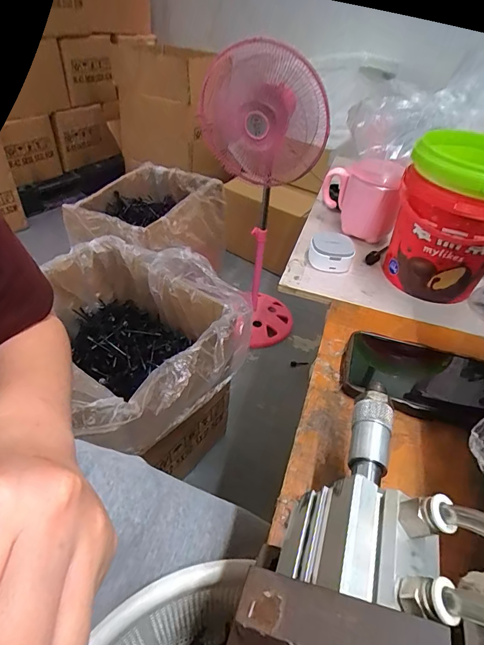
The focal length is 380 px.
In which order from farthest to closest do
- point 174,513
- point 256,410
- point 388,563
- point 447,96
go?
point 256,410 → point 447,96 → point 174,513 → point 388,563

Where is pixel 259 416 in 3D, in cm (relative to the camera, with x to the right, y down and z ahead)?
(5.1, 27.1, 111.2)

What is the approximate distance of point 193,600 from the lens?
391 mm

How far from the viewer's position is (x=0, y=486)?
0.388ft

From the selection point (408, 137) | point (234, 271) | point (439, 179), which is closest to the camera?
point (439, 179)

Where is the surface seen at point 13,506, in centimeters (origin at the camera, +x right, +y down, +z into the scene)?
(-6.9, 5.6, 11.7)

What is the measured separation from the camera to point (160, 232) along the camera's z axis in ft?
3.660

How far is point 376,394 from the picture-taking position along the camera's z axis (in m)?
0.242

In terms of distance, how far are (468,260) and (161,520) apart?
415mm

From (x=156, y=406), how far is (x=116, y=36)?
2157mm

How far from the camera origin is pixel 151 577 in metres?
0.372

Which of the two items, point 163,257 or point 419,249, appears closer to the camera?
point 419,249

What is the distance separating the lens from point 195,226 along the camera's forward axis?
1271 millimetres

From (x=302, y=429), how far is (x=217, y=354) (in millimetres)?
453

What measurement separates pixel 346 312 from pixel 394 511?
27.3cm

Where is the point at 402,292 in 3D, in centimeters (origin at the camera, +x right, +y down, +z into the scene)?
(19.1, -3.6, 45.7)

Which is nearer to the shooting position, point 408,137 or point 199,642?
point 199,642

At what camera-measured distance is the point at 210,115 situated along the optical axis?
3.460 ft

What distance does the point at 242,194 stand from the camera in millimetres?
1556

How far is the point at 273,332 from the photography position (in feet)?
4.549

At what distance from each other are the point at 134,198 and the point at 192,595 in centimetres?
120.1

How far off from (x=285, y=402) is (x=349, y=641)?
1023 mm

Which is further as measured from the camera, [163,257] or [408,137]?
[163,257]
